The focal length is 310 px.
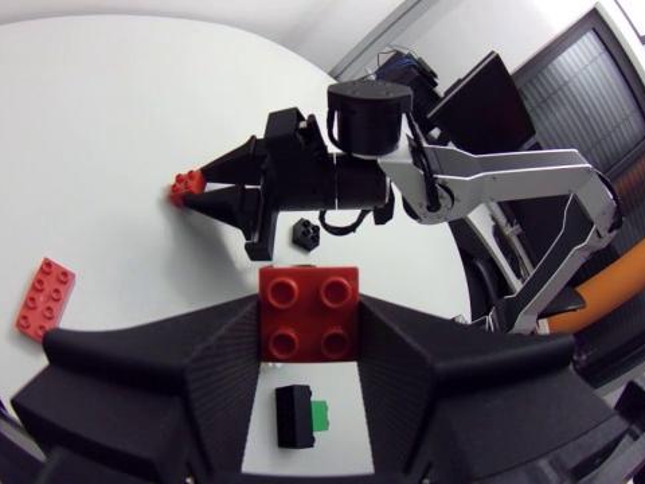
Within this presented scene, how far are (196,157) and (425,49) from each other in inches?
79.81

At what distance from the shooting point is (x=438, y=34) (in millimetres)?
1626

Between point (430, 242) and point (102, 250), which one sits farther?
point (430, 242)

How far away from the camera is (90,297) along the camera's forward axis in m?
0.20

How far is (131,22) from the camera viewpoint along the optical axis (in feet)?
1.21

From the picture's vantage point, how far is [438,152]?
258 mm

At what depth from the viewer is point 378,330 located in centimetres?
7.6

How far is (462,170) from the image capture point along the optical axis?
0.846ft

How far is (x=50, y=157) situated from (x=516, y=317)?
26.81 inches

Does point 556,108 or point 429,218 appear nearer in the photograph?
point 429,218

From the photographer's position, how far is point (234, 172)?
0.994ft

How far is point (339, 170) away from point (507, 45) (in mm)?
2183

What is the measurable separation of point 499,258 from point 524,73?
1485 millimetres

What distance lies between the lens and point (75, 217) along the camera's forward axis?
21.1 centimetres

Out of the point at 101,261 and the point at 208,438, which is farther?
the point at 101,261

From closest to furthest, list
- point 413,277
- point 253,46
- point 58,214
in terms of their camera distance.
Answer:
point 58,214
point 413,277
point 253,46

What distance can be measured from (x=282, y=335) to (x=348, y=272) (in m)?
0.03

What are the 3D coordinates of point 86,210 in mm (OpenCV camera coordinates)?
(-220, -25, 222)

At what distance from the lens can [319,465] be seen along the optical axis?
0.26 m

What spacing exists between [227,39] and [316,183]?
55.9 cm

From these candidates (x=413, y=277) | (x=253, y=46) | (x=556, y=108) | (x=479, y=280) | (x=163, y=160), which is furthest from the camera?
(x=556, y=108)

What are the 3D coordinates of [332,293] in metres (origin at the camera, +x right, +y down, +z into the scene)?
(0.003, 0.017, 0.098)

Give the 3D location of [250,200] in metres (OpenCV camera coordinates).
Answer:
(-0.062, -0.035, 0.258)
